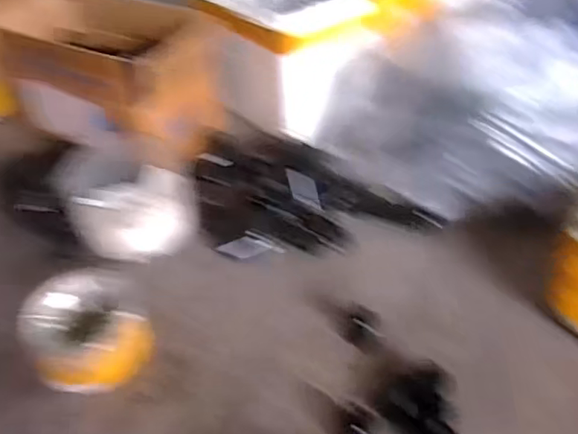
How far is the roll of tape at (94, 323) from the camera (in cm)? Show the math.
Endpoints: (17, 334), (154, 334)
True size ≈ 11.5 cm
Apparent size = 154 - 17 = 137 px
Focal length ≈ 560 px
Distance from the camera = focal length * true size / apparent size = 560 * 11.5 / 137 = 47.0 cm
